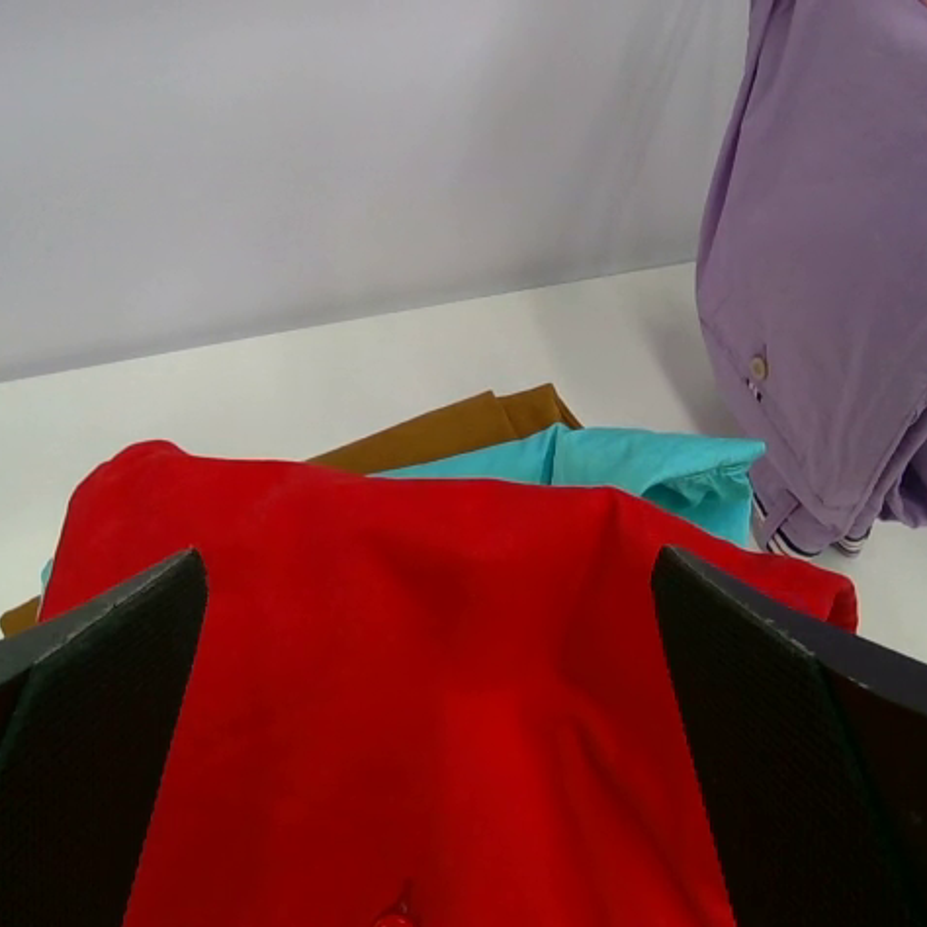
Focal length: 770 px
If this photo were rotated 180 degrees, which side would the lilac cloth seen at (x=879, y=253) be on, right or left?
Left.
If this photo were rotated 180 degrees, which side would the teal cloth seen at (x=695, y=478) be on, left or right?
Left.
